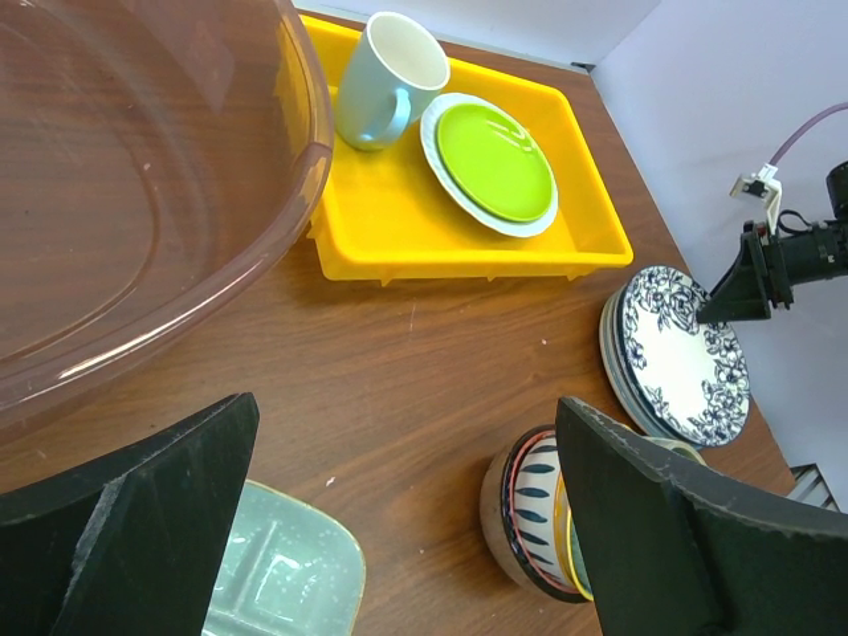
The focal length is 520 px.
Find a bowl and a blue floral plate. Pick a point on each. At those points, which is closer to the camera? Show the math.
Bowl: at (166, 129), depth ~ 40.6 cm
Blue floral plate: at (687, 367), depth ~ 60.6 cm
Compare the depths: 40.6 < 60.6
Closer to the camera: bowl
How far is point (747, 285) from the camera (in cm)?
58.6
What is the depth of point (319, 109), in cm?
28.5
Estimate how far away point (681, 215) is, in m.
0.84
